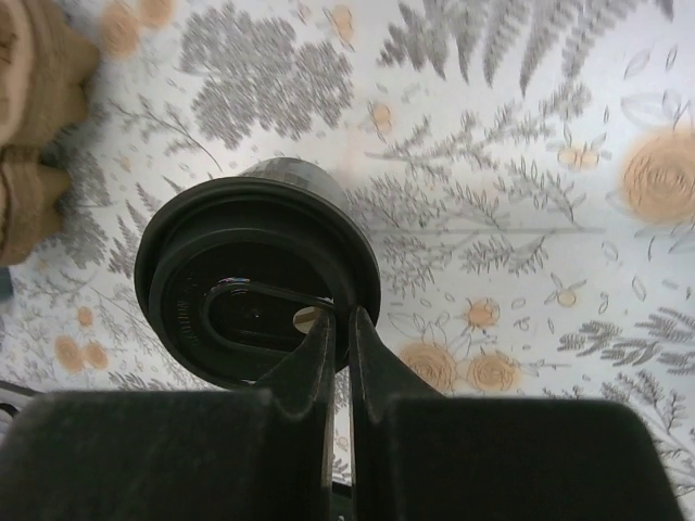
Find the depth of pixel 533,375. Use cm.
About 26 centimeters.
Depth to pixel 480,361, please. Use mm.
I'd say 266 millimeters.
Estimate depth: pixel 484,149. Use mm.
About 236 millimeters from the camera.
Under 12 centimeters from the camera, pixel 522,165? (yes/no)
no
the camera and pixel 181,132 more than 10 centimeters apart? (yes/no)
yes
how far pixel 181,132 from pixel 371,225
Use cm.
It comes to 16 centimeters.
